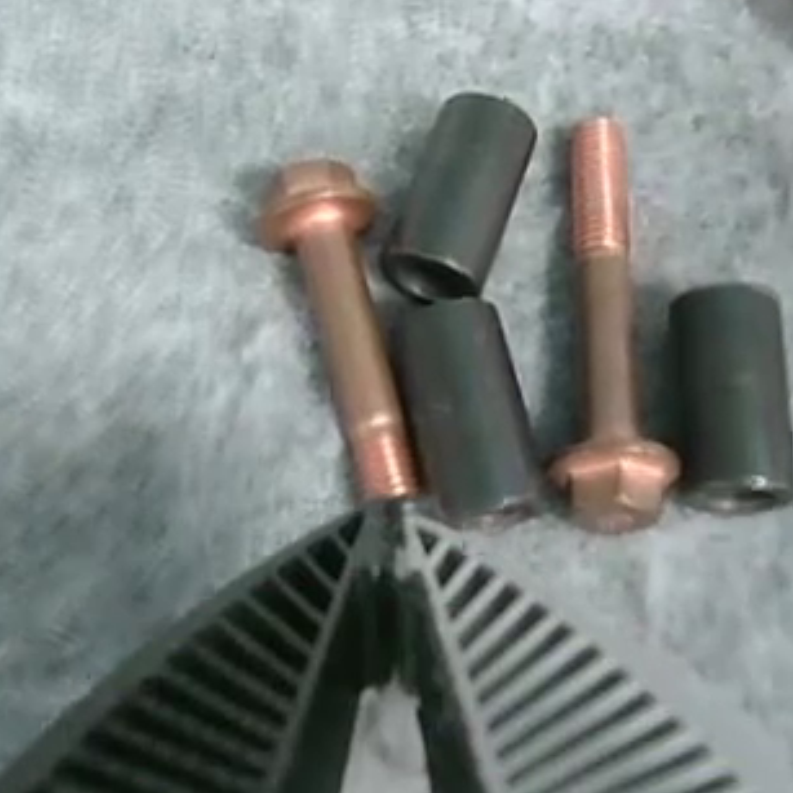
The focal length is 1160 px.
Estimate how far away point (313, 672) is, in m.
0.101
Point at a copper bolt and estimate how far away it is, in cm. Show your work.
Location: (321, 207)
Edges: (309, 160), (359, 489)
Apparent size = √((359 - 309)² + (489 - 160)²) = 333 px
Physical size ≈ 5.5 cm
Depth = focal length · physical size / apparent size = 1160 · 5.5 / 333 = 19.2 cm
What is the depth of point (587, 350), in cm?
18.6
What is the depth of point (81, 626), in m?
0.172
